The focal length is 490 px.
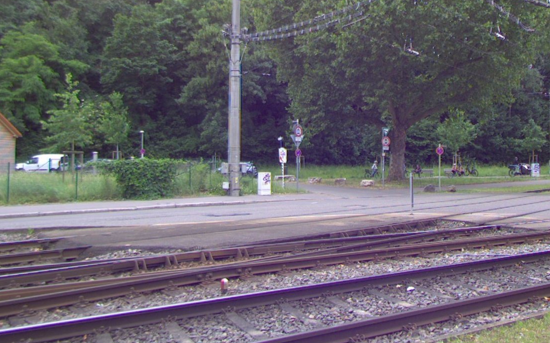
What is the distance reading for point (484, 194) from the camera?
22066mm

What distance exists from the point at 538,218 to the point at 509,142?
48046 millimetres

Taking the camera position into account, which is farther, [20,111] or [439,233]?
[20,111]

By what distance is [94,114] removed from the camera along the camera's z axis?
50716 mm

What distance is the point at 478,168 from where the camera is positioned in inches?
1812

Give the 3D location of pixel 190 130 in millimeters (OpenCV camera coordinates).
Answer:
(-9020, -4230, 53925)

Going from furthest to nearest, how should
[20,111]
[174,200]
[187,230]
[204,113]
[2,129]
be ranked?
[20,111] > [204,113] > [2,129] > [174,200] > [187,230]

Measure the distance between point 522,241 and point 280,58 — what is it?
30633 millimetres

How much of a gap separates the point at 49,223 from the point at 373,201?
10.9 metres

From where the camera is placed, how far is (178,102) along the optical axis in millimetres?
53486

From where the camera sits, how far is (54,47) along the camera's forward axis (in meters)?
52.1

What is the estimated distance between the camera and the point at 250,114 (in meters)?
60.7

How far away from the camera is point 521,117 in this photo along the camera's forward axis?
55828mm

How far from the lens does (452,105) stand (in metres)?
40.2

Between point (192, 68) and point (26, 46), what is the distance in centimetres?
1616

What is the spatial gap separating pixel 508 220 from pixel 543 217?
145cm

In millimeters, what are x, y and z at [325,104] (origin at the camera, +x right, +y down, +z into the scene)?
(3721, -4687, 35739)

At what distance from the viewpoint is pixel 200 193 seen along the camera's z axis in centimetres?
2384

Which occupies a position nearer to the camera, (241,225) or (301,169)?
(241,225)

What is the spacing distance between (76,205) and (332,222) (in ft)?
36.5

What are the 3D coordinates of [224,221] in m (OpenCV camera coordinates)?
(-1.24, 1.19, 12.58)

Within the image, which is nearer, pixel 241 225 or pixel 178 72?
pixel 241 225

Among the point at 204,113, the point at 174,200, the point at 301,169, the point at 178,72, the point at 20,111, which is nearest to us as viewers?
the point at 174,200
